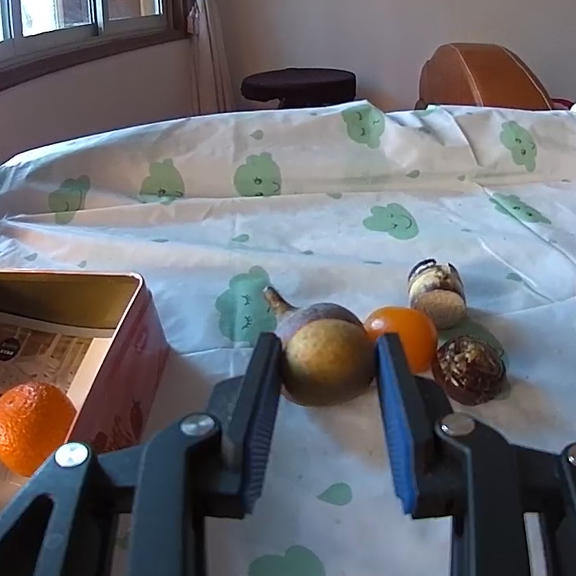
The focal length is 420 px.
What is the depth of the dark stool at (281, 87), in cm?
211.1
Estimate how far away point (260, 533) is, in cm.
13.1
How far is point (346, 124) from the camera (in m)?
0.419
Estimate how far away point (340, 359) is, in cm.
10.7
